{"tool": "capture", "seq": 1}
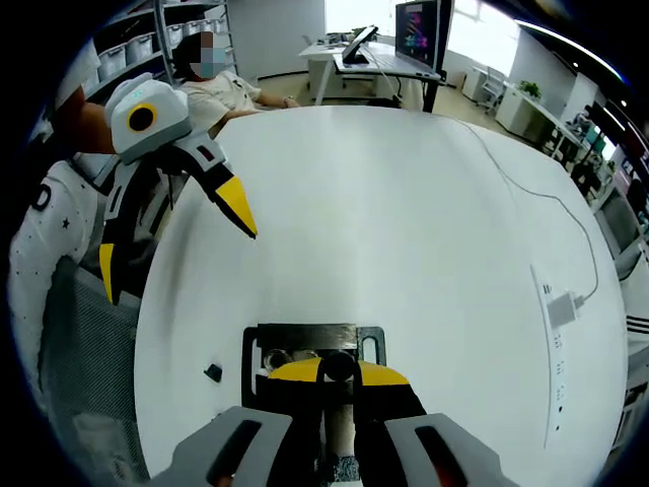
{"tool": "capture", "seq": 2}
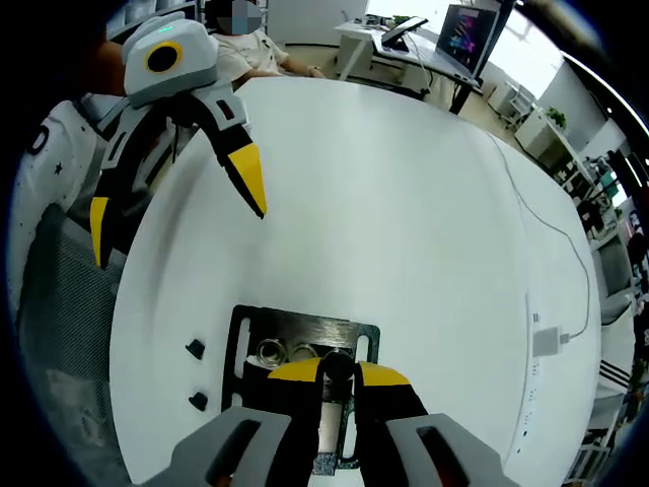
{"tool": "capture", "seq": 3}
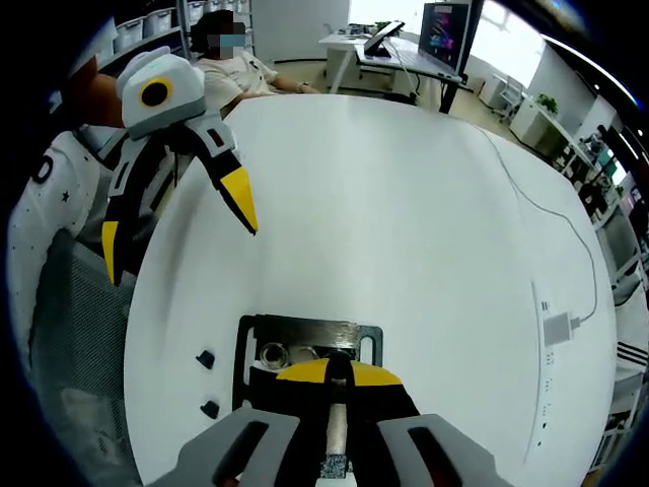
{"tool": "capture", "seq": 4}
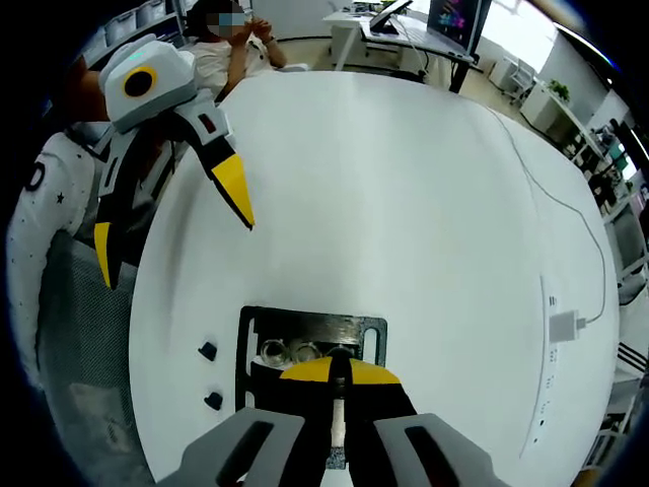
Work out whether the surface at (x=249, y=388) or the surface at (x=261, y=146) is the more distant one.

The surface at (x=261, y=146) is the more distant one.

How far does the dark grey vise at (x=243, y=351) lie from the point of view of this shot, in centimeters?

I'd say 17.7cm.

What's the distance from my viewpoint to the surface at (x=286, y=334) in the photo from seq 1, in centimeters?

Its depth is about 15.6cm.

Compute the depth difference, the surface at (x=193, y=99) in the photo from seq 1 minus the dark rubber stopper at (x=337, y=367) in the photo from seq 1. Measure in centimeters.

By about 38.0cm.

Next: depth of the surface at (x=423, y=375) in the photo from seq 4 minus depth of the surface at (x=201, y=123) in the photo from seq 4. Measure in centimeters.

Around 6.2cm, I think.

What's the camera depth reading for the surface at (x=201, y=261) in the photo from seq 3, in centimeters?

Close to 21.7cm.

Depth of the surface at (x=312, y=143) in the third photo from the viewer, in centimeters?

The depth is 30.8cm.

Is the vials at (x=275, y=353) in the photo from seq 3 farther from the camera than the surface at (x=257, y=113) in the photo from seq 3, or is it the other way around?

The surface at (x=257, y=113) in the photo from seq 3 sits farther back.

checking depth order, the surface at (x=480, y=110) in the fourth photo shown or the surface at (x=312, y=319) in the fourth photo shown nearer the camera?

Going with the surface at (x=312, y=319) in the fourth photo shown.

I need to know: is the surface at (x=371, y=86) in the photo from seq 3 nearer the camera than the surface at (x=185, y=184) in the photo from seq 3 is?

Nope.

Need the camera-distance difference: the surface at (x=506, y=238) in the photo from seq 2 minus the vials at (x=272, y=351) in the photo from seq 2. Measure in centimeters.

by 12.6cm

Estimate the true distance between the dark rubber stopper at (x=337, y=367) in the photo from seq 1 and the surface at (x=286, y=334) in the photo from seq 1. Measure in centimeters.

Somewhere around 5.5cm.

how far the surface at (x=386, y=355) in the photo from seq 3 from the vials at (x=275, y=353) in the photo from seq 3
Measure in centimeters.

They're about 10.5cm apart.

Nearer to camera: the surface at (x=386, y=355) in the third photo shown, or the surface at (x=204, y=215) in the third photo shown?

Going with the surface at (x=386, y=355) in the third photo shown.

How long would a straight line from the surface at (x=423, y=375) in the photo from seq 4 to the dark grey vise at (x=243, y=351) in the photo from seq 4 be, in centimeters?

Around 17.4cm, point to point.

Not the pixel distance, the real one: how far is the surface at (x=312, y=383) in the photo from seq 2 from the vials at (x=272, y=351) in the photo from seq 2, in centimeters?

Close to 7.0cm.

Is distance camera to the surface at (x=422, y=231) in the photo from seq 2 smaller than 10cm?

Nope.

